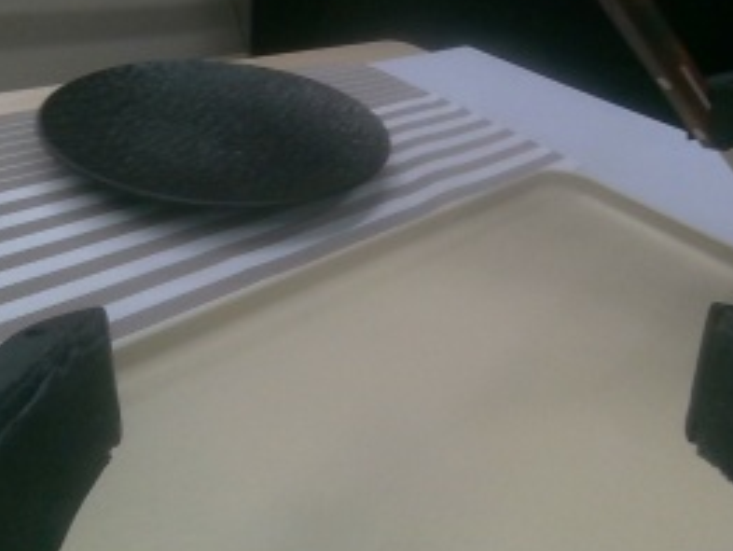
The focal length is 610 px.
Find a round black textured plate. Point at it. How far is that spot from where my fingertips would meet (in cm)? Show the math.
Where the fingertips would meet: pixel (393, 331), depth ~ 11.4 cm
Round black textured plate: pixel (191, 130), depth ~ 39.0 cm
Ahead = object depth - fingertip depth = 39.0 - 11.4 = 27.6 cm
Right of the fingertips ~ -10.6 cm
Down from the fingertips ~ -11.1 cm
Total distance = sqrt(ahead**2 + right**2 + down**2) = sqrt(27.6**2 + (-10.6)**2 + (-11.1)**2) = 31.6 cm
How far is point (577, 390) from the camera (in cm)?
25.7
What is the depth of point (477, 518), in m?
0.201
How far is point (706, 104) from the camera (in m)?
0.231
